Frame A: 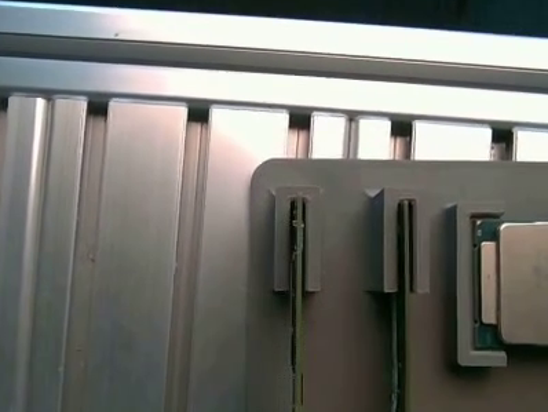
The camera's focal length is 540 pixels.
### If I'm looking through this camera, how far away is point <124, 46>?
22.1 cm

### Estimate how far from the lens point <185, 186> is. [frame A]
21.3 cm

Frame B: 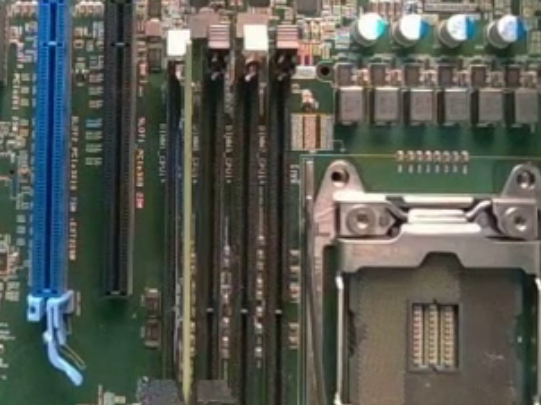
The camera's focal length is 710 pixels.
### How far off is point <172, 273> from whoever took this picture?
21.8 cm

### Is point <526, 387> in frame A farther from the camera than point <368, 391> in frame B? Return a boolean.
false

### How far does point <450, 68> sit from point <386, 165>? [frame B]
3.6 cm

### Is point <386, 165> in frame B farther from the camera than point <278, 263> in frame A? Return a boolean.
true

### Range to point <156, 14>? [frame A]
22.3 cm

